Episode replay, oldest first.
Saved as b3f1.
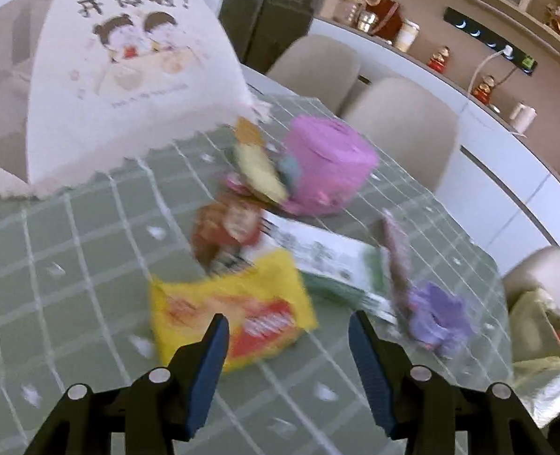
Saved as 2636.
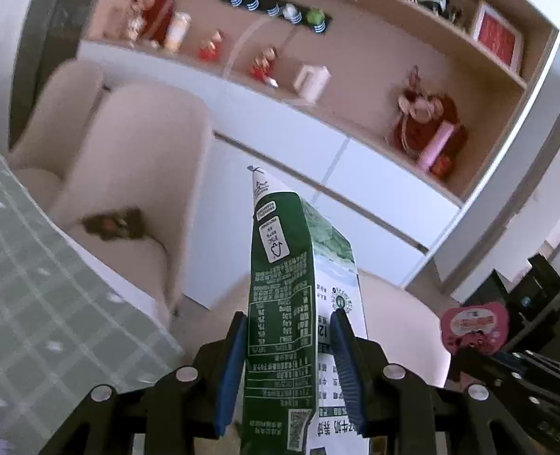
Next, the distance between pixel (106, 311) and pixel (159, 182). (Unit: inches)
24 inches.

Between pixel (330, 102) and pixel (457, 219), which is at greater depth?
Pixel (330, 102).

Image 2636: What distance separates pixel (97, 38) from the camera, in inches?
35 inches.

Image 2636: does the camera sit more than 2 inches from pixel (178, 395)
Yes.

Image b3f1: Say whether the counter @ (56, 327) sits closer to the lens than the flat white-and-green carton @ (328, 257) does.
Yes.

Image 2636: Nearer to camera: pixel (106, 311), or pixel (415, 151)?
Pixel (106, 311).

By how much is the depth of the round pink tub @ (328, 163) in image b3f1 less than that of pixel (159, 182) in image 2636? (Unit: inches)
22 inches.

